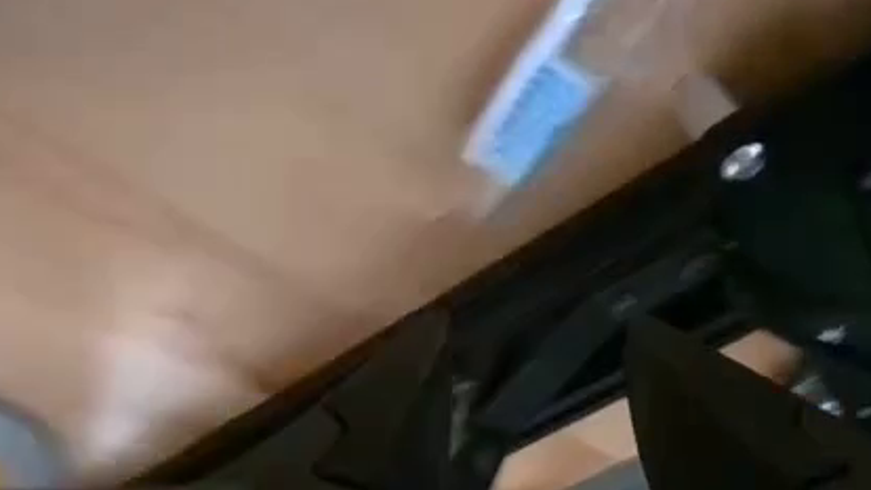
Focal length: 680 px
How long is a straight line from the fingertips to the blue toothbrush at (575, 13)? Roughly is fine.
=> 7 cm
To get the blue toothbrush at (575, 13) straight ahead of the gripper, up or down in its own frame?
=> up
